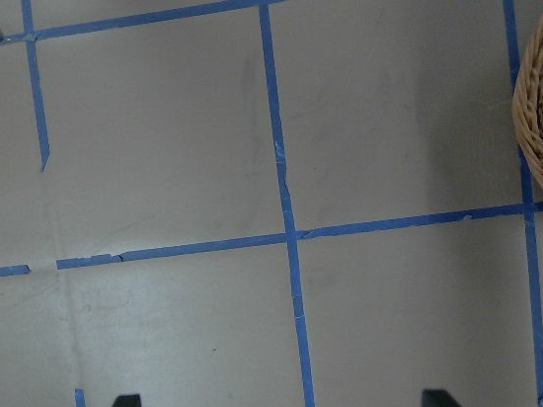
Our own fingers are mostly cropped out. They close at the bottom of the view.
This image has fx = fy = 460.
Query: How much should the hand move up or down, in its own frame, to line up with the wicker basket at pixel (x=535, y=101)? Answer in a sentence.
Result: In gripper coordinates, the vertical delta from the gripper's pointing axis to the wicker basket is 5.7 inches up.
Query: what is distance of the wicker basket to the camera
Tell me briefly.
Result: The depth of the wicker basket is 15.0 inches.
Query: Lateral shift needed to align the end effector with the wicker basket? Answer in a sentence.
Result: In the left-right direction, the wicker basket is displaced from the claw by 9.1 inches to the right.
